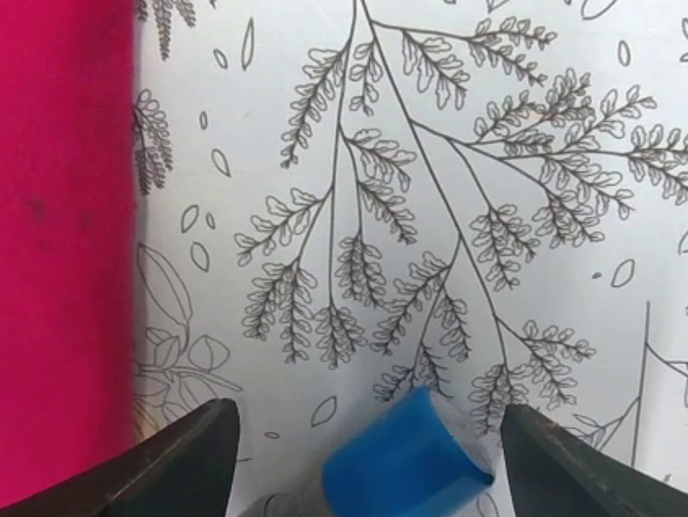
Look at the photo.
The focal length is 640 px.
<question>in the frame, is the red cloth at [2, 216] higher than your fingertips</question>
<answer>Yes.</answer>
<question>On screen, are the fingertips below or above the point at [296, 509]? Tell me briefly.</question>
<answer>The fingertips appear above the point at [296, 509] in the picture.</answer>
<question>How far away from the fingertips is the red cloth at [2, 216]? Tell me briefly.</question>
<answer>Close to 86 mm.</answer>
